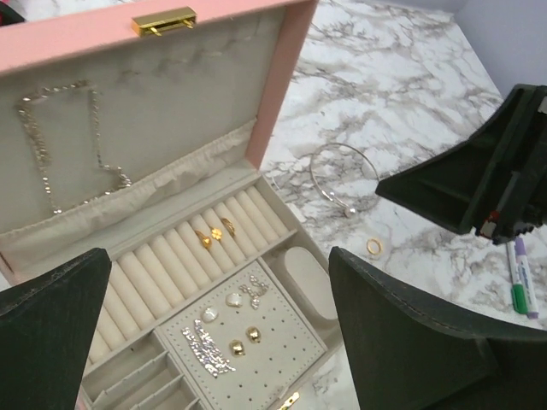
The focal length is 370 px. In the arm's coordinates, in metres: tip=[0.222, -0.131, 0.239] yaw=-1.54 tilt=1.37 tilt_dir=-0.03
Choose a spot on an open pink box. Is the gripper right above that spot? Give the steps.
Open pink box: at (41, 47)
Spot straight below the gripper: (162, 326)
Offset right in the picture: about -0.081 m
Offset up in the picture: about 0.076 m
Picture right, in the arm's axes = (cos(yaw), sin(yaw)) = (cos(-1.54), sin(-1.54)) = (0.031, -1.000)
Picture up, in the arm's axes = (-sin(yaw), cos(yaw)) = (1.000, 0.031)
Move = offset right * picture right + offset up * picture up = -0.081 * (0.031, -1.000) + 0.076 * (1.000, 0.031) = (0.073, 0.083) m
New position = tip + move = (0.222, -0.131) + (0.073, 0.083) = (0.295, -0.048) m
Length of the move = sqrt(0.073^2 + 0.083^2) = 0.111 m
Lined up (within 0.02 m)? 0.111 >= 0.02, so no
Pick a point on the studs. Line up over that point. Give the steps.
Studs: at (254, 336)
Spot straight below the gripper: (162, 326)
Offset right in the picture: about 0.073 m
Offset up in the picture: about -0.003 m
Picture right, in the arm's axes = (cos(yaw), sin(yaw)) = (cos(-1.54), sin(-1.54)) = (0.031, -1.000)
Picture up, in the arm's axes = (-sin(yaw), cos(yaw)) = (1.000, 0.031)
Move = offset right * picture right + offset up * picture up = 0.073 * (0.031, -1.000) + (-0.003) * (1.000, 0.031) = (-0.001, -0.073) m
New position = tip + move = (0.222, -0.131) + (-0.001, -0.073) = (0.221, -0.204) m
Length of the move = sqrt((-0.001)^2 + (-0.073)^2) = 0.073 m
Lined up to begin with (within 0.02 m)? 0.073 >= 0.02, so no
